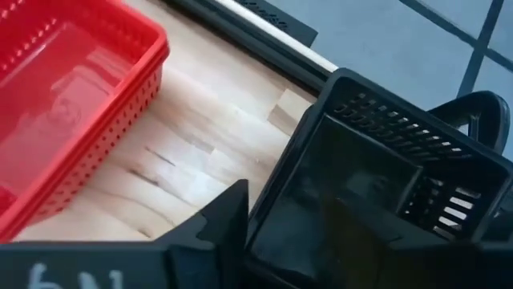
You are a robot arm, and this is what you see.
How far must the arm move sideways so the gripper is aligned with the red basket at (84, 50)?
Left 0.156 m
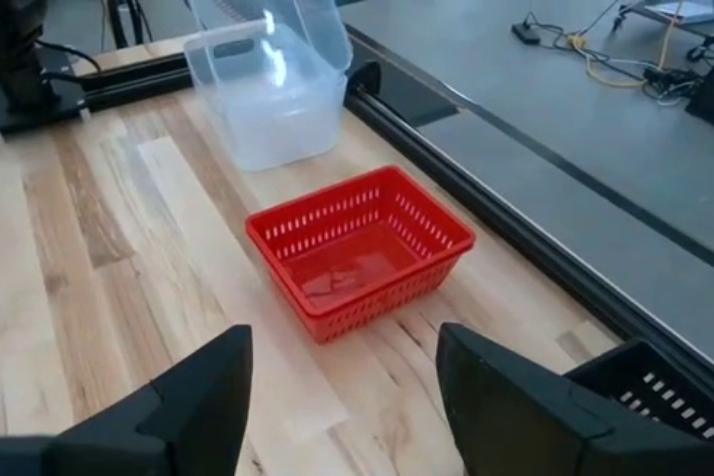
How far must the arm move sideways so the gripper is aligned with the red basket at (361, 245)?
Right 0.044 m
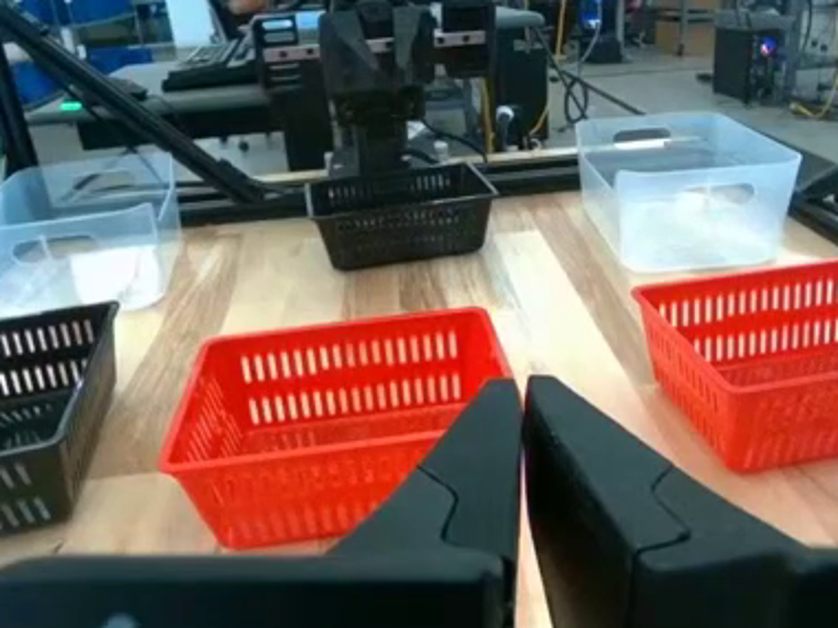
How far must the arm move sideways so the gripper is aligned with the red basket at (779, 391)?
Right 0.130 m
